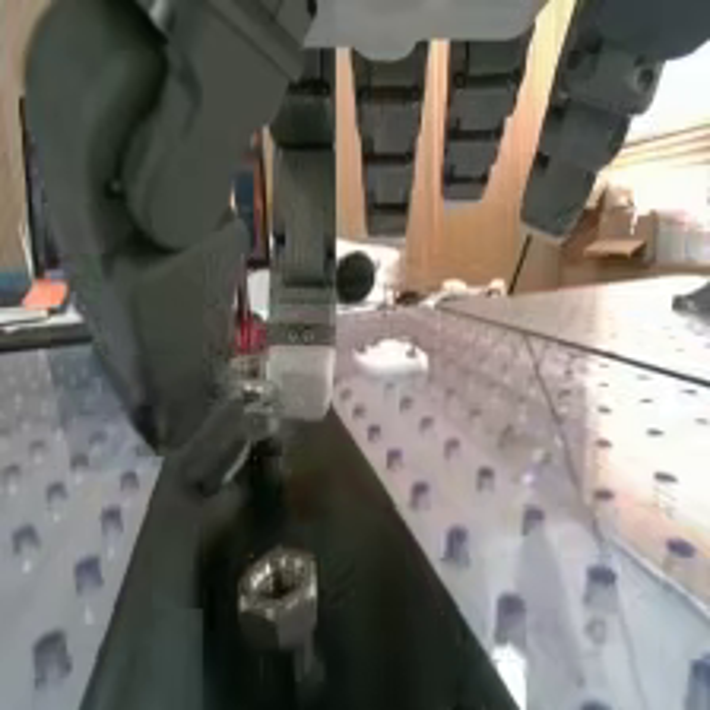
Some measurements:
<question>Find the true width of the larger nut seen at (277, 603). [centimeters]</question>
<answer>1.3 cm</answer>
